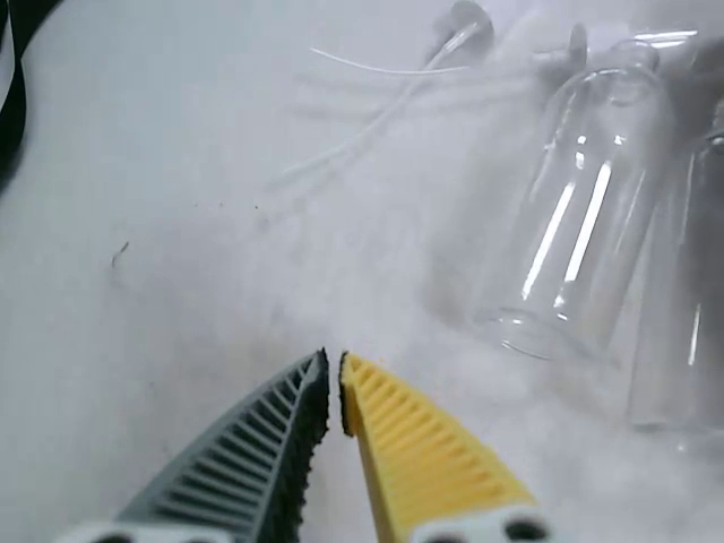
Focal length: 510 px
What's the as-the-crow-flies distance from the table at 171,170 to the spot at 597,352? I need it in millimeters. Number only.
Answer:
203
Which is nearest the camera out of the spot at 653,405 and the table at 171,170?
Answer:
spot at 653,405
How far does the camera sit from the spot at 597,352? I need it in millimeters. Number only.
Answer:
174
